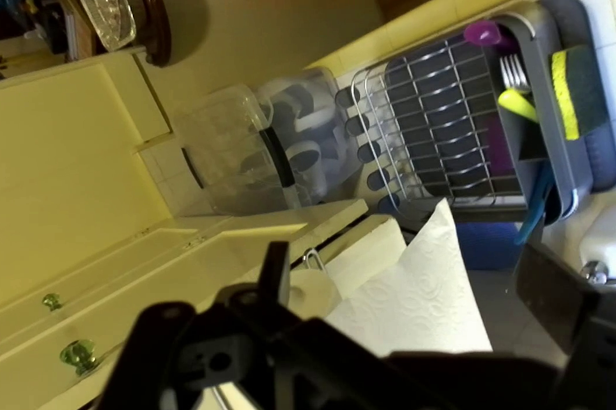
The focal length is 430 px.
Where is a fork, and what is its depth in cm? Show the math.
Pixel: (513, 73)
Endpoints: (506, 56), (520, 93)
Size in the image = sqrt((520 - 506)^2 + (93 - 56)^2) = 40 px
True size ≈ 5.0 cm
Depth = focal length * true size / size in the image = 430 * 5.0 / 40 = 53.8 cm
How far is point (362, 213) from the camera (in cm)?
58.8
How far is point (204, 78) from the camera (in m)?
1.33
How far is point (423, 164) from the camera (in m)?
0.87
